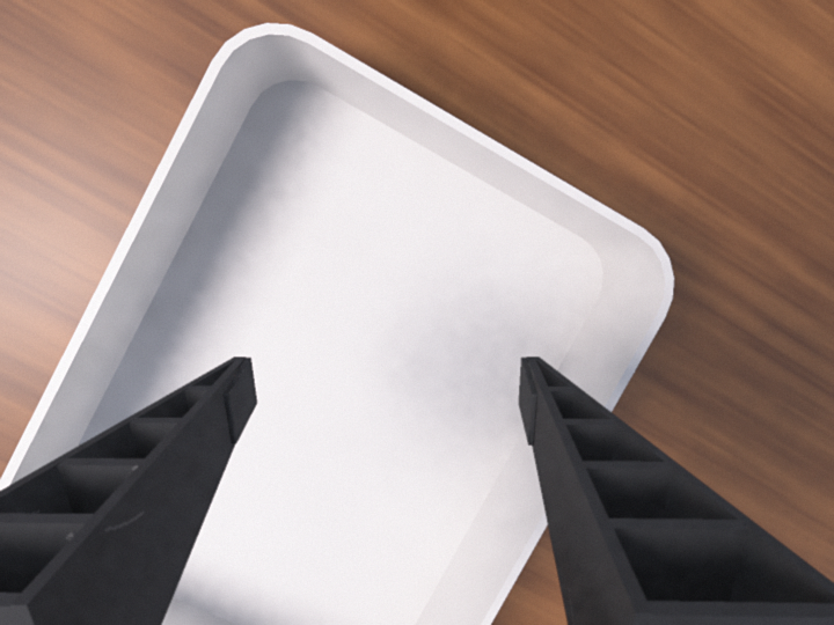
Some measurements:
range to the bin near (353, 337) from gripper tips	9.4 cm.
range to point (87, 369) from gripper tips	11.6 cm.
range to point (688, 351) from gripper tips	16.9 cm.
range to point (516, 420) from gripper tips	11.8 cm.
